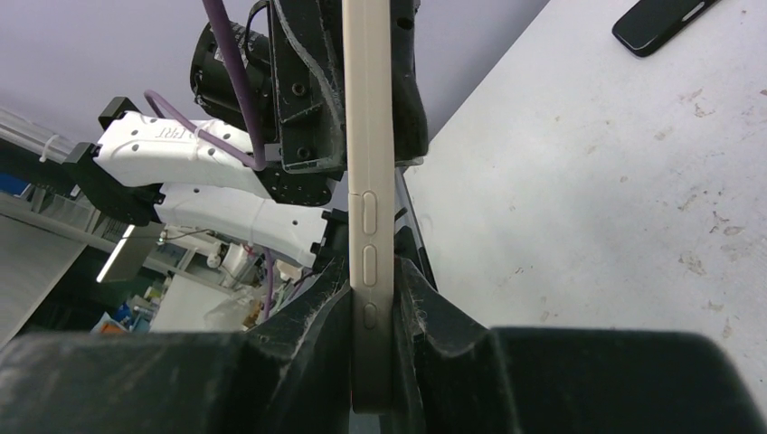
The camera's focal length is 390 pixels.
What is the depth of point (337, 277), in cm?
11.6
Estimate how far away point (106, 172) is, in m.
0.40
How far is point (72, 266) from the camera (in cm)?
291.8
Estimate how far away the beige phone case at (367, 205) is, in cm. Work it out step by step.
True span: about 1.2 cm
Edges: (348, 206), (394, 205)
Apparent span = sqrt((394 - 348)^2 + (206 - 205)^2) = 46 px
Distance from the camera = focal length * true span / apparent span = 390 * 1.2 / 46 = 10.2 cm
